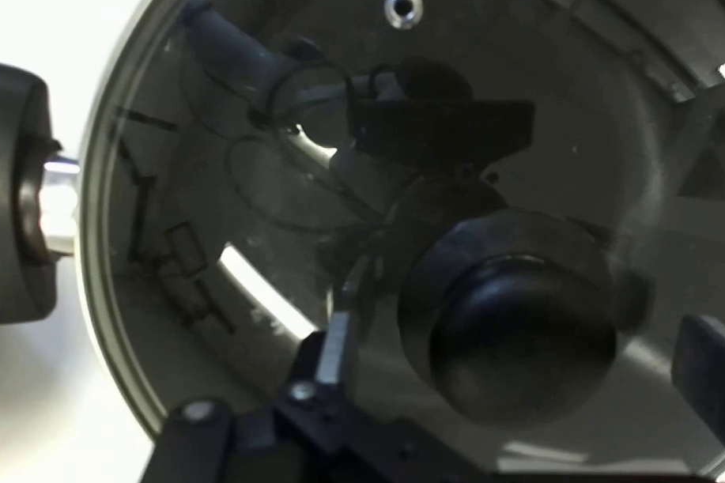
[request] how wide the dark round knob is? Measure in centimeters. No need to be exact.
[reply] 4
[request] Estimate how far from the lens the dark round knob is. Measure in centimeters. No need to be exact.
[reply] 13
